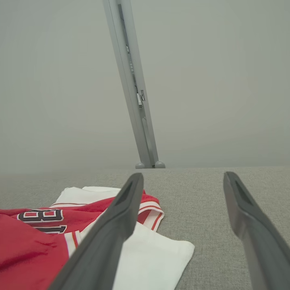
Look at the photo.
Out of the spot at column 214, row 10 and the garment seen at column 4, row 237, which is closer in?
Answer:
The garment seen at column 4, row 237.
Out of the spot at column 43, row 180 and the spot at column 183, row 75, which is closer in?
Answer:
The spot at column 43, row 180.
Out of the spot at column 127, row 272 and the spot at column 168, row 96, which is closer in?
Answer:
The spot at column 127, row 272.
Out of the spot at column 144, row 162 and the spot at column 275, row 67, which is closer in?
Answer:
The spot at column 275, row 67.
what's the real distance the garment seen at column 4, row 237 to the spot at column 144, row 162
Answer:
53.3 centimetres.
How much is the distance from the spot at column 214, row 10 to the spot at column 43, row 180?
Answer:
58.0 centimetres.
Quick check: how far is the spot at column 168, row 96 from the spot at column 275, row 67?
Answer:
30.9 centimetres.
